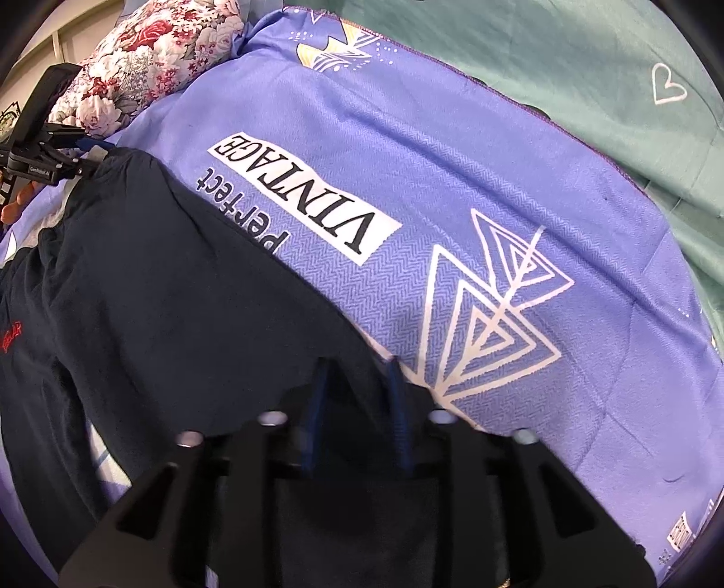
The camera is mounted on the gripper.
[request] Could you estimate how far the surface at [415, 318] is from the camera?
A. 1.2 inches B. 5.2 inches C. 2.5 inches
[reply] B
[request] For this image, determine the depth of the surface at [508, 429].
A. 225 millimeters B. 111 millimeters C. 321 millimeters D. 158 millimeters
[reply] B
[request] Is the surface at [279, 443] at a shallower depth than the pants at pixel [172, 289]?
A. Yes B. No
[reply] A
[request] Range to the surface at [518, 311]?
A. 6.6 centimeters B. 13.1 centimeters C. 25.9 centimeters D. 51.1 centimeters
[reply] B
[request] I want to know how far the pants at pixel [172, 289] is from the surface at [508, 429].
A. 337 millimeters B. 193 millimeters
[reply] B
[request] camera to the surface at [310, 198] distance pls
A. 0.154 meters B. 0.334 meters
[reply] A
